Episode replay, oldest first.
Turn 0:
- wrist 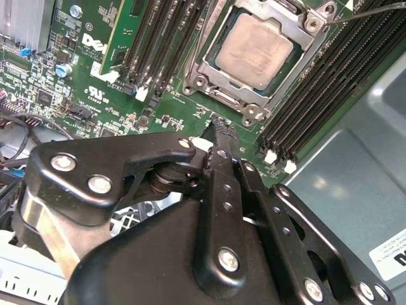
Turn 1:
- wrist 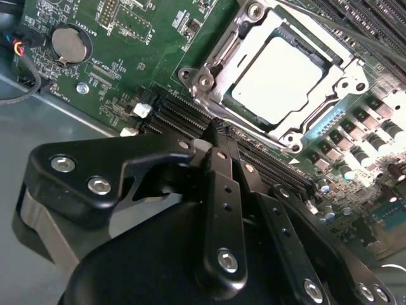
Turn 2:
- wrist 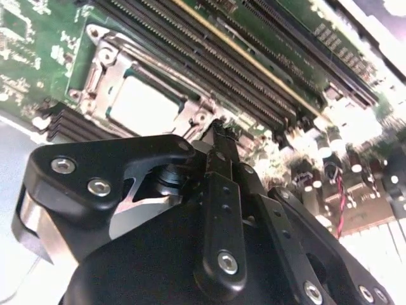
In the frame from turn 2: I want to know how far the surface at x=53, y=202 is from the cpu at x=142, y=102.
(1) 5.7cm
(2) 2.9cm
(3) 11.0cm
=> (3) 11.0cm
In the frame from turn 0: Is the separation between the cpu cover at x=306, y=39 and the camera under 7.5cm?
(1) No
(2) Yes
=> (1) No
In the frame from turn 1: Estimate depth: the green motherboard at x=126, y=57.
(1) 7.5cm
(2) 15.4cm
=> (2) 15.4cm
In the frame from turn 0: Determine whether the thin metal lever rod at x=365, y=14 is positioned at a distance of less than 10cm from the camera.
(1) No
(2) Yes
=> (1) No
